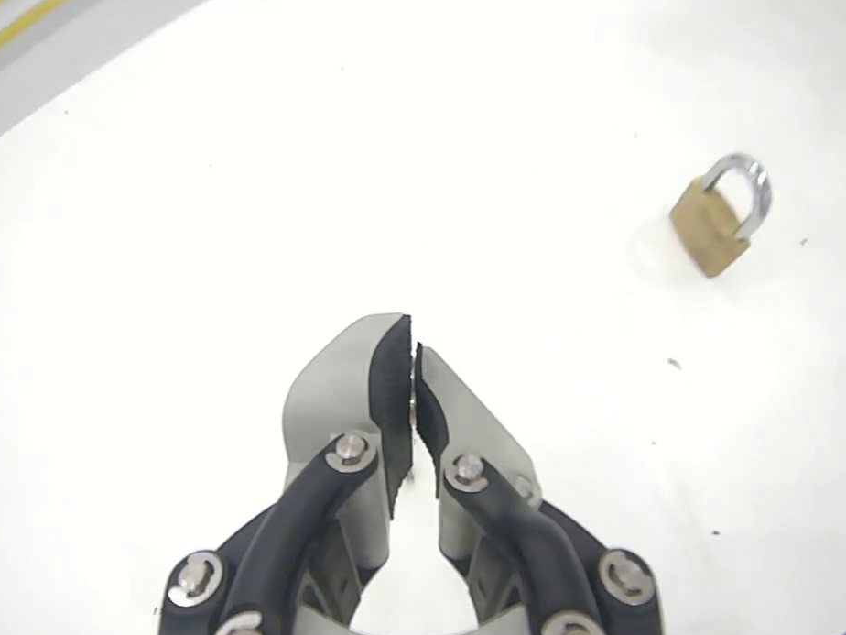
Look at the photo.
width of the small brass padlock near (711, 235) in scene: 0.039 m
